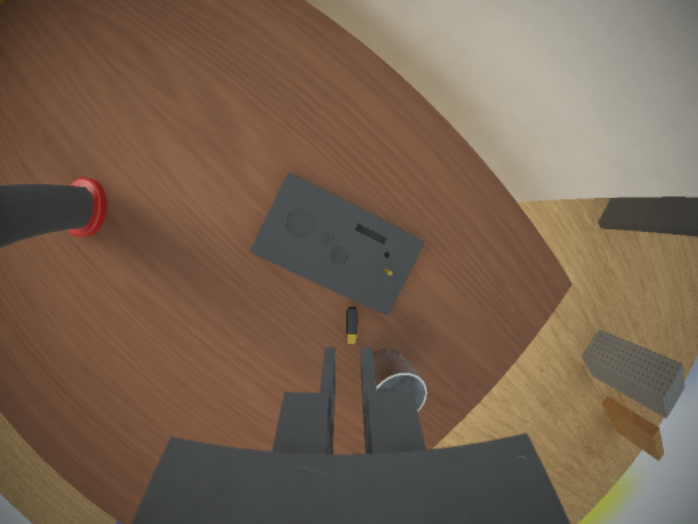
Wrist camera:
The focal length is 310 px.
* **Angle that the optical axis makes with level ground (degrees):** 79
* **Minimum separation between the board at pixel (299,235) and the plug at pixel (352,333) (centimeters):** 0.9
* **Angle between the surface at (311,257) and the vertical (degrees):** 90
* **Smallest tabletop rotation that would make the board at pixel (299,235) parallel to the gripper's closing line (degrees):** 27
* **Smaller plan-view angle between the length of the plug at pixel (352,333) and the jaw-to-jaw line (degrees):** 89
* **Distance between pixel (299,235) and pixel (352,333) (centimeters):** 15.4
